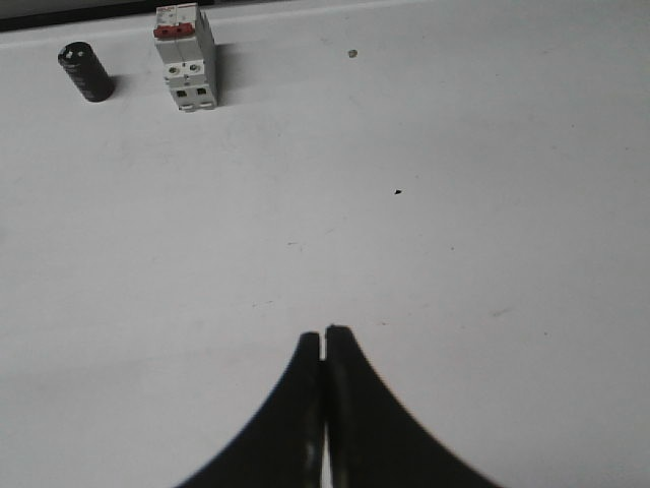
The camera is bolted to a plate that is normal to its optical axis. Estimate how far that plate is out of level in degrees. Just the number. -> 26
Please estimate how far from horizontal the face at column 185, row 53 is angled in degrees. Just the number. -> 87
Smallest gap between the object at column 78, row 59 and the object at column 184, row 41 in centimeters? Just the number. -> 6.4
